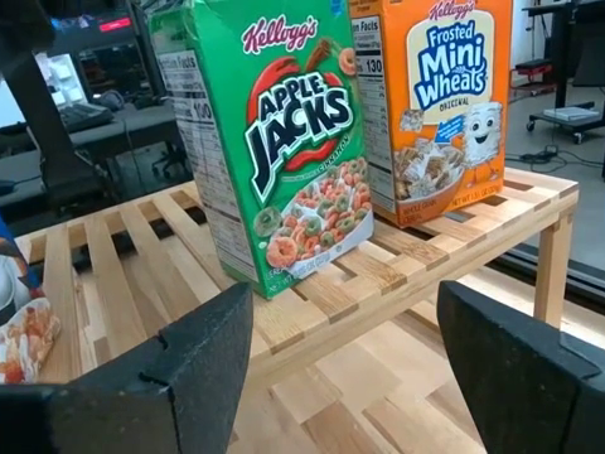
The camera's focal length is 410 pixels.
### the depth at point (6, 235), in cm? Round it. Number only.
17

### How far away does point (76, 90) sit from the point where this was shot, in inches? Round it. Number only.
48

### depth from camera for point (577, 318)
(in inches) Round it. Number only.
14

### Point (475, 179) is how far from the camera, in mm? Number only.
226

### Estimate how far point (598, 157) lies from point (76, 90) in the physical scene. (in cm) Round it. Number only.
319

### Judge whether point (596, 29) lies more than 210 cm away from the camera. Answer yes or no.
yes

